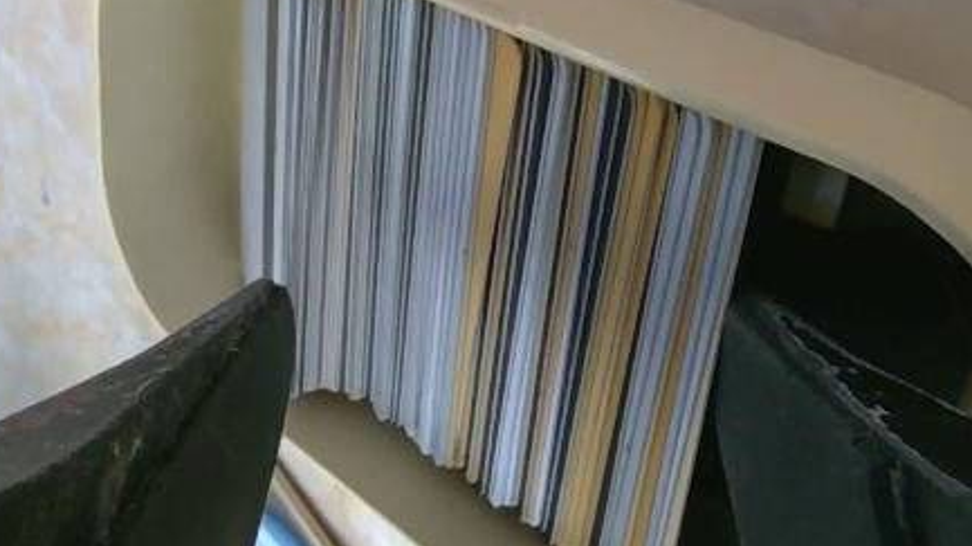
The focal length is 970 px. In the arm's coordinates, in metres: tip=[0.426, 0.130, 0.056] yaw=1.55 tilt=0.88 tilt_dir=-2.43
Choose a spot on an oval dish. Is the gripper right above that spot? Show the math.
Oval dish: pixel (921, 144)
Going straight down, the gripper lands at: (527, 282)
Offset right in the picture ≈ 0.057 m
Offset up in the picture ≈ 0.031 m
Picture right, in the arm's axes = (cos(yaw), sin(yaw)) = (cos(1.55), sin(1.55)) = (0.021, 1.000)
Picture up, in the arm's axes = (-sin(yaw), cos(yaw)) = (-1.000, 0.021)
Move = offset right * picture right + offset up * picture up = 0.057 * (0.021, 1.000) + 0.031 * (-1.000, 0.021) = (-0.030, 0.058) m
Goal = tip + move = (0.426, 0.130) + (-0.030, 0.058) = (0.396, 0.188) m
Distance to move = sqrt((-0.030)^2 + 0.058^2) = 0.065 m
Lined up (within 0.02 m)? 0.065 >= 0.02, so no
